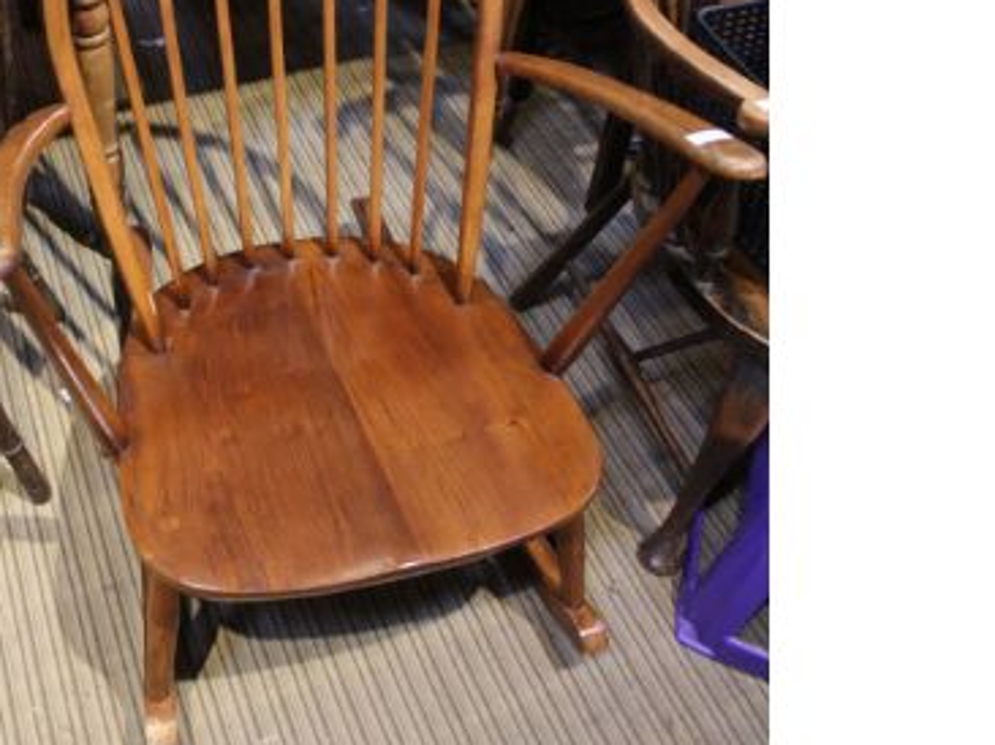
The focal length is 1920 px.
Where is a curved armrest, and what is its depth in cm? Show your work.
Location: (645, 115)
Opposite edges: (504, 53), (765, 172)
Apparent size = sqrt((765 - 504)^2 + (172 - 53)^2) = 287 px
True size: about 25.9 cm
Distance = focal length * true size / apparent size = 1920 * 25.9 / 287 = 173.3 cm
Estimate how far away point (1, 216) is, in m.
1.64
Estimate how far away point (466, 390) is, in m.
1.86
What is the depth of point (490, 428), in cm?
182.2
